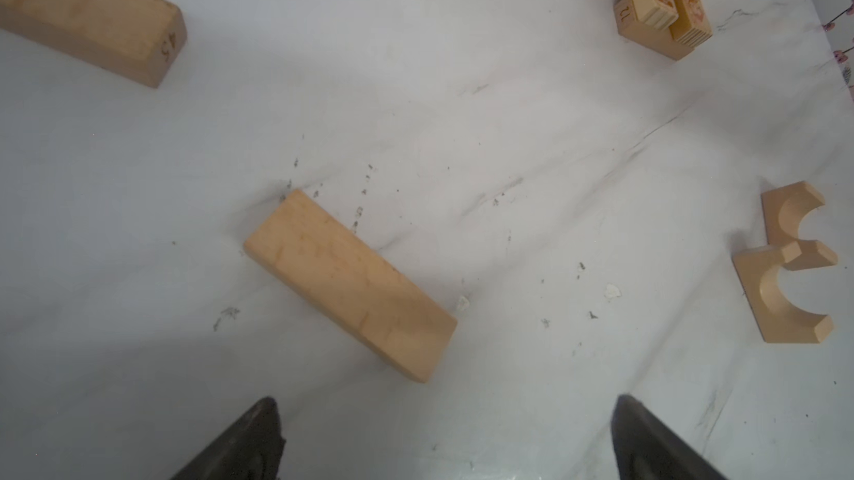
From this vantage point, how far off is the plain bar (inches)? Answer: 4.8 in
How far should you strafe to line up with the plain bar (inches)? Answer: Left 1.3 in
